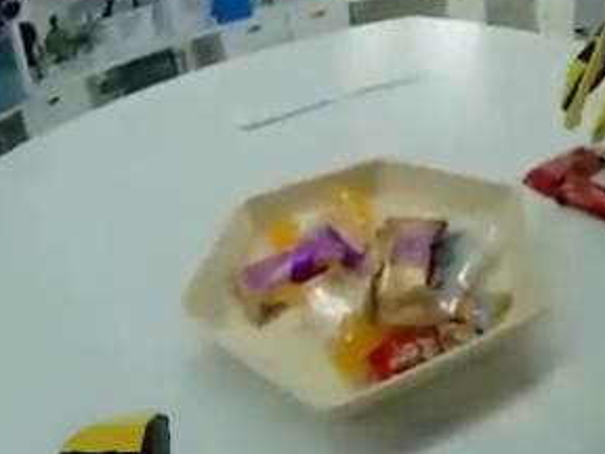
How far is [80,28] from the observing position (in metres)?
5.114

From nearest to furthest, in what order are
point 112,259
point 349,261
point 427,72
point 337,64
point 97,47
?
point 349,261, point 112,259, point 427,72, point 337,64, point 97,47

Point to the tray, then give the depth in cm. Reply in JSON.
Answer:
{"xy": [248, 358], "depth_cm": 21.9}

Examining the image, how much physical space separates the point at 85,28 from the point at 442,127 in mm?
6194

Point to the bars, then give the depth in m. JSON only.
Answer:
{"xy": [597, 190], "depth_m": 0.276}

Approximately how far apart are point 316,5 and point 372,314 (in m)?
2.661

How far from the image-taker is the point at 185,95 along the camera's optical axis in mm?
870

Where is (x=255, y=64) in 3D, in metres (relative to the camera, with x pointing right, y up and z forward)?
(-0.125, 0.372, 0.988)

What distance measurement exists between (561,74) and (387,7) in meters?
2.891

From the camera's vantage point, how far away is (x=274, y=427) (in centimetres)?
20.1

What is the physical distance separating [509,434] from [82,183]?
0.588 meters

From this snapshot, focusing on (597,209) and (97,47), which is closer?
(597,209)

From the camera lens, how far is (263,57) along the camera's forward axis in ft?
3.369

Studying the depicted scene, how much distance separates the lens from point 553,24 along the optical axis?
3557 millimetres

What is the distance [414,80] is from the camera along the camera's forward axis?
0.640 meters

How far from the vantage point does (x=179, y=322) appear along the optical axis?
0.284 metres

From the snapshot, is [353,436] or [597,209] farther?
[597,209]

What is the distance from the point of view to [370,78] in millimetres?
687

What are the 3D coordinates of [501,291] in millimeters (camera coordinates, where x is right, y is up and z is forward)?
(109, -36, 228)
